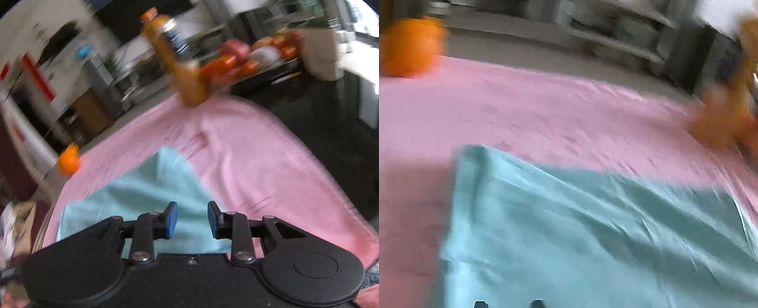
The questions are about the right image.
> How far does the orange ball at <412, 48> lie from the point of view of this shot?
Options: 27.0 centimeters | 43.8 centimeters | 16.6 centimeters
43.8 centimeters
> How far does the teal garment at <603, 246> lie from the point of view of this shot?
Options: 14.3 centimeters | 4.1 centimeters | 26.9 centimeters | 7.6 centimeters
26.9 centimeters
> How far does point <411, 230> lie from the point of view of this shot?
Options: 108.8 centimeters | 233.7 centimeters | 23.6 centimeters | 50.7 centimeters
23.6 centimeters
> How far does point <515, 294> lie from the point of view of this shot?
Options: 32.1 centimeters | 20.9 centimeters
20.9 centimeters
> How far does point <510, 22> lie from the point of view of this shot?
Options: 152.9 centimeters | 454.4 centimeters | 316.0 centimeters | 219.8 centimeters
219.8 centimeters
